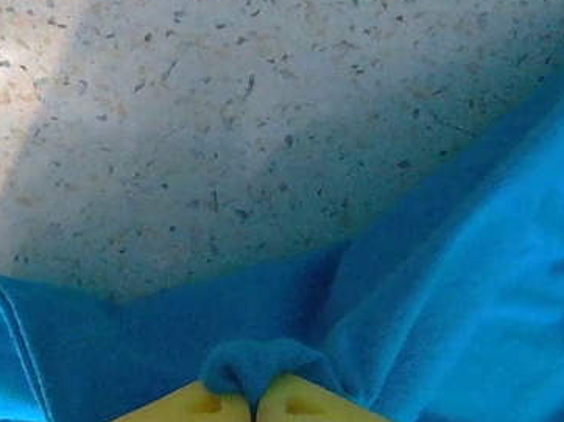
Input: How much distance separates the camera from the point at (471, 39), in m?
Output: roughly 0.184 m
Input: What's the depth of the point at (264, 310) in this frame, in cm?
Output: roughly 17.4 cm
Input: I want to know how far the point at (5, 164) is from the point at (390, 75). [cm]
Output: roughly 11.5 cm
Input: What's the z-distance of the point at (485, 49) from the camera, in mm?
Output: roughly 186 mm
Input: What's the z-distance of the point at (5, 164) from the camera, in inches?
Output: roughly 6.6 in
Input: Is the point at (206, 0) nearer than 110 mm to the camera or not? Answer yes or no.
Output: no
